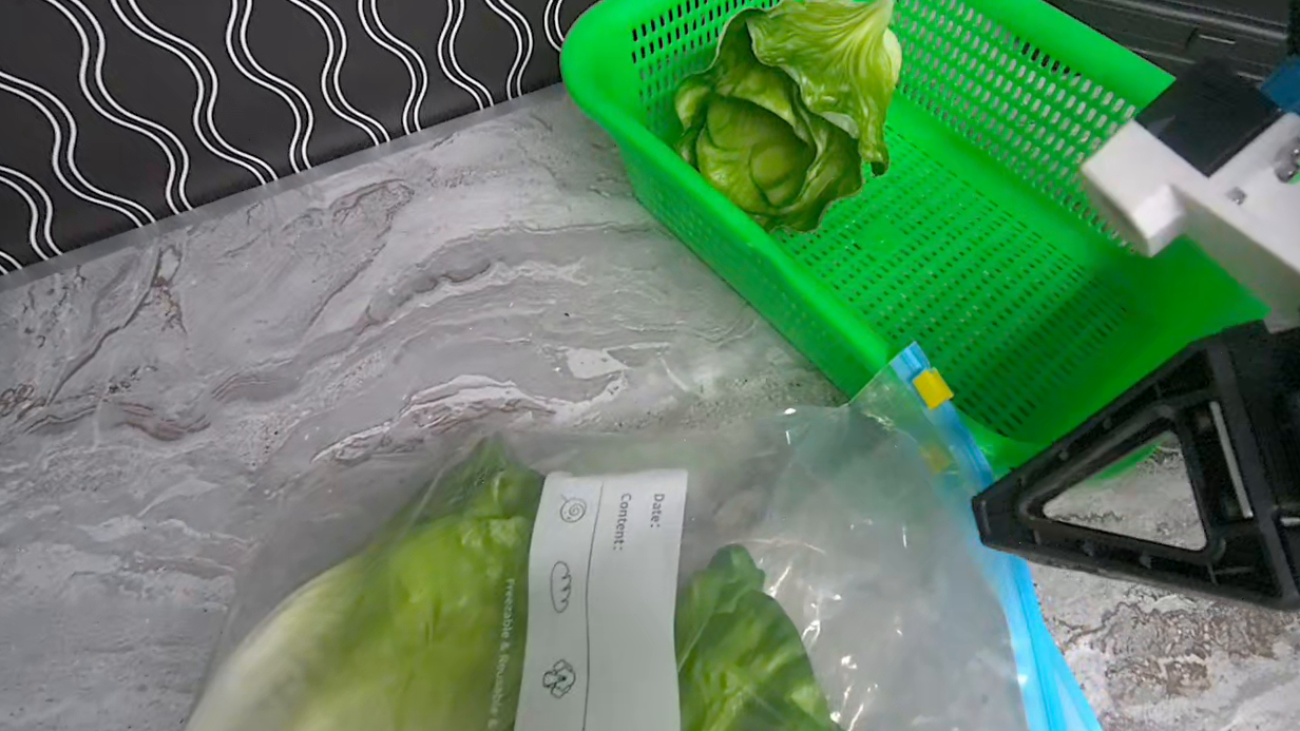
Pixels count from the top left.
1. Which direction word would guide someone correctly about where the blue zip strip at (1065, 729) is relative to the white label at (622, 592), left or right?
Right.
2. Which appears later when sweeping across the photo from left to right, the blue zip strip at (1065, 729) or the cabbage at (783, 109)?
The blue zip strip.
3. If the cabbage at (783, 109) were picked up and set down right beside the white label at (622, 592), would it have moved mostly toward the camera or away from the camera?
Toward the camera.
